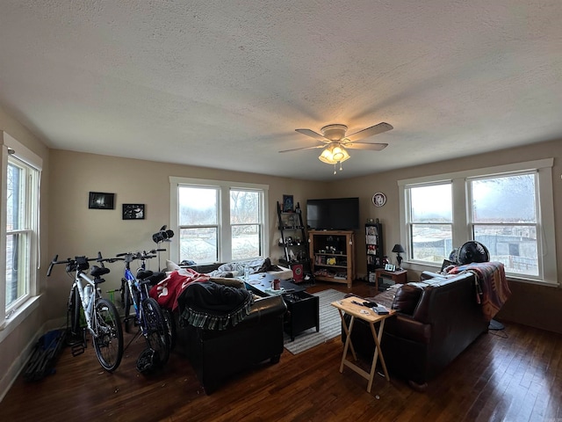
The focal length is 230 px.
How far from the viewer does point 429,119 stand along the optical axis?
2.39 m

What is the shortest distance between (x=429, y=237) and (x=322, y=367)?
3406 millimetres

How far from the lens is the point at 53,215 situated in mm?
3217

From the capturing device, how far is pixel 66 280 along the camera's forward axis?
3.29 meters

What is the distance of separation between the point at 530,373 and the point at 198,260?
4639 millimetres

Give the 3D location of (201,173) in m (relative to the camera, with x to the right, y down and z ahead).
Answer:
(-1.54, -0.72, 4.48)

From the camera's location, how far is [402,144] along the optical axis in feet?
10.5

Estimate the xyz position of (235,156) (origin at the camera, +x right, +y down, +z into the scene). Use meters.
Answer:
(-0.74, -0.88, 3.77)

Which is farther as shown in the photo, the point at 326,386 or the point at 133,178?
the point at 133,178

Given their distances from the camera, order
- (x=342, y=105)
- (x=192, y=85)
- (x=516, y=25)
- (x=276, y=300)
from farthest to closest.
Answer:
(x=276, y=300) > (x=342, y=105) > (x=192, y=85) > (x=516, y=25)

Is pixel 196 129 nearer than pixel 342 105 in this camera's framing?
No

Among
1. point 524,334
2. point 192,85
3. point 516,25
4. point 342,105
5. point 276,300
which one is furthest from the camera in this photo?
point 524,334

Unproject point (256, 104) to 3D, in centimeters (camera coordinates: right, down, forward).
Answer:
(-21, -94, 205)

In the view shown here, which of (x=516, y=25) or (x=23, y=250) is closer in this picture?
(x=516, y=25)

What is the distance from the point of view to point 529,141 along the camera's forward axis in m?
3.17

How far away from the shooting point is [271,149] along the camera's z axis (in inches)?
134

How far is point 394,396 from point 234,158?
11.7 feet

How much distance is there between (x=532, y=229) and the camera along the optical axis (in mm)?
3318

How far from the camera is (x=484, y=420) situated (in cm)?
174

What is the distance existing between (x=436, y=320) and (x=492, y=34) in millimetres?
2125

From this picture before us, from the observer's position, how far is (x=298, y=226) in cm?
582

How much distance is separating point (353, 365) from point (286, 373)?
665 millimetres

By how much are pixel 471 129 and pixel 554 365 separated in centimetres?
261
